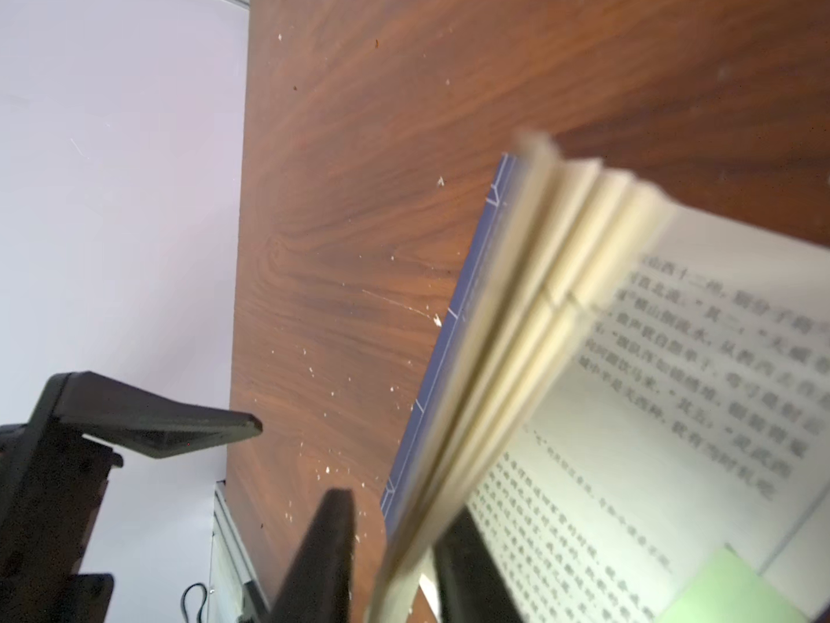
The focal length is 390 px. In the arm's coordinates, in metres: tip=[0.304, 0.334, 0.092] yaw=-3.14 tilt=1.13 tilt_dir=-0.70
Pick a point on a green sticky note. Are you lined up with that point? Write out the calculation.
Green sticky note: pixel (727, 595)
Where the gripper would land, going straight down: (571, 458)
Gap right in the image ≈ 0.038 m
Gap up in the image ≈ -0.023 m
Image right, in the arm's axes = (cos(yaw), sin(yaw)) = (cos(-3.14), sin(-3.14)) = (-1.000, -0.002)
Image up, in the arm's axes = (-sin(yaw), cos(yaw)) = (0.002, -1.000)
Move = gap right × image right + gap up × image up = 0.038 × (-1.000, -0.002) + (-0.023) × (0.002, -1.000) = (-0.038, 0.023) m
Goal = tip + move = (0.304, 0.334) + (-0.038, 0.023) = (0.266, 0.357) m
Distance to move = √((-0.038)² + 0.023²) = 0.044 m
Lined up (within 0.02 m)? 0.044 ≥ 0.02, so no
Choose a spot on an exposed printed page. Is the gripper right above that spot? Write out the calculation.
Exposed printed page: pixel (711, 418)
Where the gripper would land, going straight down: (571, 458)
Gap right in the image ≈ 0.039 m
Gap up in the image ≈ 0.018 m
Image right, in the arm's axes = (cos(yaw), sin(yaw)) = (cos(-3.14), sin(-3.14)) = (-1.000, -0.002)
Image up, in the arm's axes = (-sin(yaw), cos(yaw)) = (0.002, -1.000)
Move = gap right × image right + gap up × image up = 0.039 × (-1.000, -0.002) + 0.018 × (0.002, -1.000) = (-0.039, -0.018) m
Goal = tip + move = (0.304, 0.334) + (-0.039, -0.018) = (0.265, 0.316) m
Distance to move = √((-0.039)² + (-0.018)²) = 0.043 m
Lined up (within 0.02 m)? 0.043 ≥ 0.02, so no
